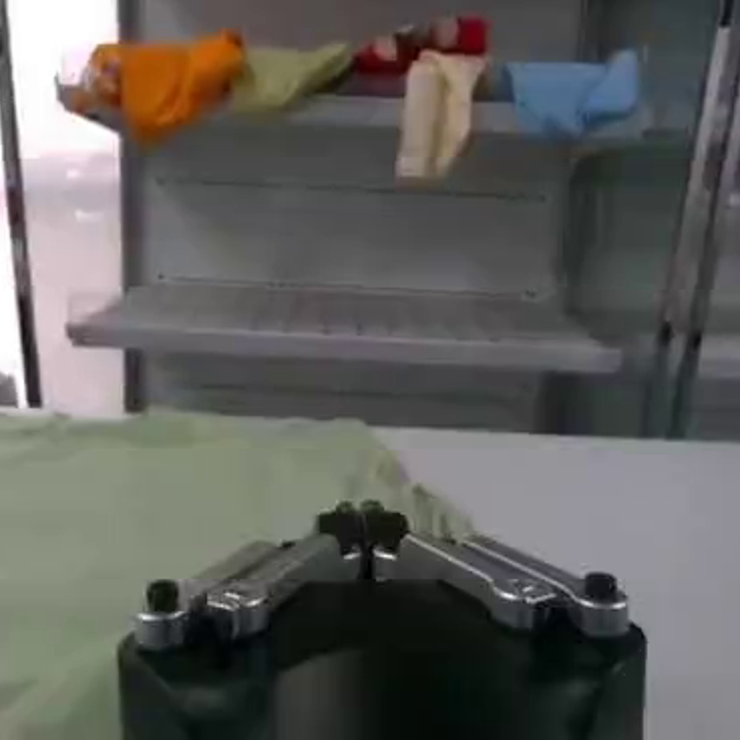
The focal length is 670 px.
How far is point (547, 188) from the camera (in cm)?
133.3
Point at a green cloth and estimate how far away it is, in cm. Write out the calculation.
Location: (284, 73)
Endpoints: (235, 81), (335, 78)
Size in the image = sqrt((335 - 235)^2 + (81 - 78)^2) = 100 px
True size ≈ 14.7 cm
Distance from the camera = focal length * true size / size in the image = 670 * 14.7 / 100 = 98.5 cm
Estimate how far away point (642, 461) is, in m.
0.502
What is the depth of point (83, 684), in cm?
26.1
